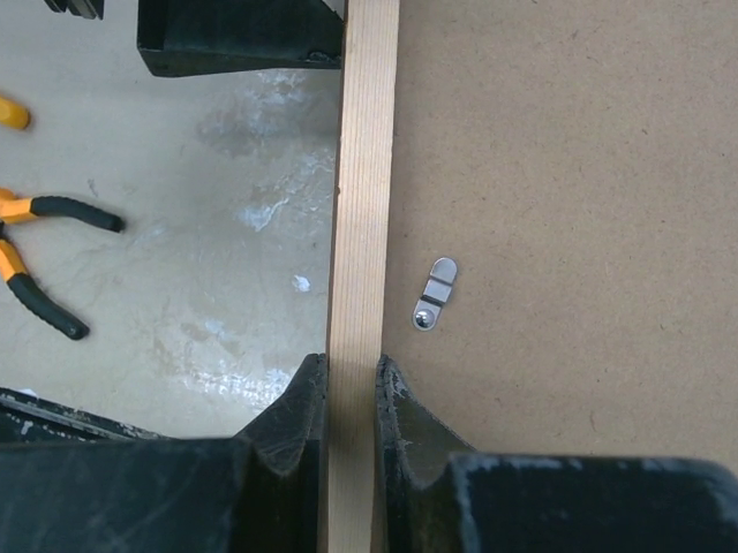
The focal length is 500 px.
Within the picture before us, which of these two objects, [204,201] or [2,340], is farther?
[2,340]

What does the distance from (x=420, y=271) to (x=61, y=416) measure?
0.26 m

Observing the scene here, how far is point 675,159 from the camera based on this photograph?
0.22m

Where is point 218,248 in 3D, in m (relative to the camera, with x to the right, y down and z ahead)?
(-0.088, -0.016, 0.289)

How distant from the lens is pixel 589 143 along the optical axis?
22.6 cm

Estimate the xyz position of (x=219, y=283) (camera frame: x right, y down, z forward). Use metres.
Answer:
(-0.087, 0.004, 0.289)

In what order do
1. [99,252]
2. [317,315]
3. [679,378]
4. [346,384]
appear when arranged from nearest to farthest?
[346,384], [679,378], [317,315], [99,252]

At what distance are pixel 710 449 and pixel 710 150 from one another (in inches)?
5.19

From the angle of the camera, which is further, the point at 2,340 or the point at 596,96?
the point at 2,340

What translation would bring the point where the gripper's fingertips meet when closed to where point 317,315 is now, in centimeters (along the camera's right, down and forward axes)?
(-2.4, -0.7, 12.9)

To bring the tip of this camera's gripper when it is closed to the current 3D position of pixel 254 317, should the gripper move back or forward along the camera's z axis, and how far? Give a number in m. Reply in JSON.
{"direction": "forward", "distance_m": 0.137}

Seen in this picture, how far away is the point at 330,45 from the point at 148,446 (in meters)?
0.18

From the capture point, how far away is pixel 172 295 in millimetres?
296

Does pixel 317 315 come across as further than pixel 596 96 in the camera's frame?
Yes

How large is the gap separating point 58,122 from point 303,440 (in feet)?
1.05

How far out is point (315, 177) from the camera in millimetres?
276

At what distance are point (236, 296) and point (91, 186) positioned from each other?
0.12 metres

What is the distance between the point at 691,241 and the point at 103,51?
0.34m

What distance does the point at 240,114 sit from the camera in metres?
0.29

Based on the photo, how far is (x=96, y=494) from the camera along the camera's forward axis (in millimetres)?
31

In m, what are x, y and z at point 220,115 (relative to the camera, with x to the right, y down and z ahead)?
(-0.086, -0.093, 0.288)

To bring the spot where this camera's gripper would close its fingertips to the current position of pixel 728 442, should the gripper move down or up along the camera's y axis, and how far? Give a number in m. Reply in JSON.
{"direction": "down", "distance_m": 0.044}

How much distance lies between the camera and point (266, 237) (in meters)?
0.28

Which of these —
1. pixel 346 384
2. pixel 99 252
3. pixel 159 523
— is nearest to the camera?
pixel 159 523

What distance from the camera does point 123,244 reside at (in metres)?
0.30

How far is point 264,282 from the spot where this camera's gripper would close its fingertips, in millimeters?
148

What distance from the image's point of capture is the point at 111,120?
304 millimetres
